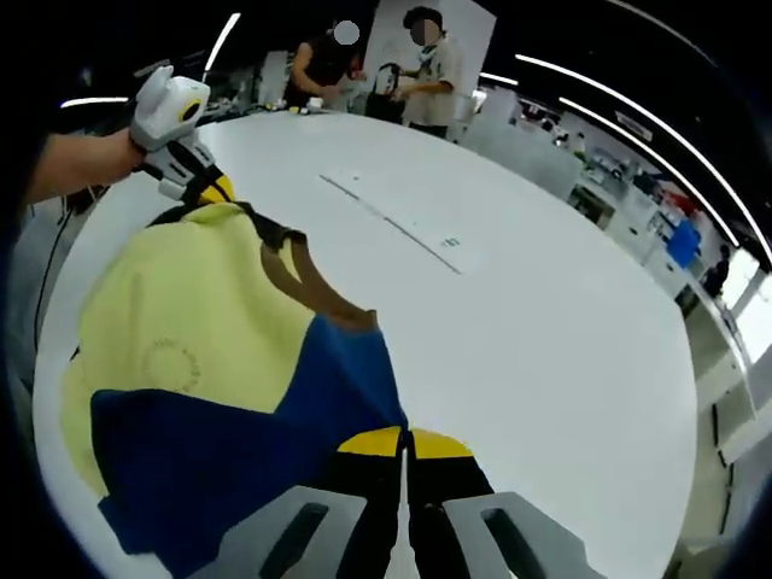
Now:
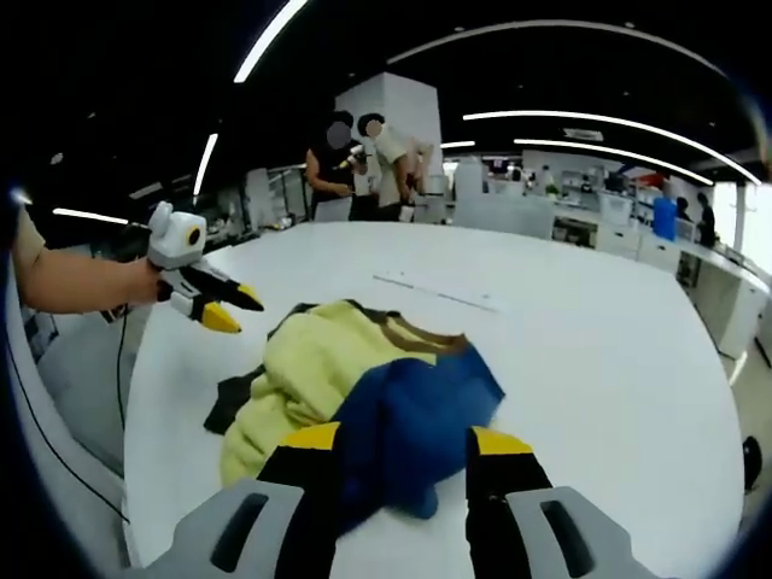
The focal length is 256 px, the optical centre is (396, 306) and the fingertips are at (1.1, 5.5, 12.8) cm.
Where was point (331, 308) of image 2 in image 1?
[213, 212]
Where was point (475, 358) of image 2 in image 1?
[377, 351]
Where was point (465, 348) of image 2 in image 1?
[367, 331]
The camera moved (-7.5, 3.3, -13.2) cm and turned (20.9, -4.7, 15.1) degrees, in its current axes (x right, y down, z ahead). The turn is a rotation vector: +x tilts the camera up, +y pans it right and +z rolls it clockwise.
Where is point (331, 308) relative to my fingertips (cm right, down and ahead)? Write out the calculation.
Same point in image 1: (213, 212)
Lens distortion: too large to triangulate
Depth by eye ≈ 33.7 cm
Right of the camera ≈ -8.8 cm
Down from the camera ≈ 0.2 cm
From the fingertips = (right, down, depth) - fingertips = (-8.8, 0.2, 33.7) - (1.1, 5.5, 12.8) = (-9.9, -5.3, 20.9) cm
Would closing now pinch that exact spot? no
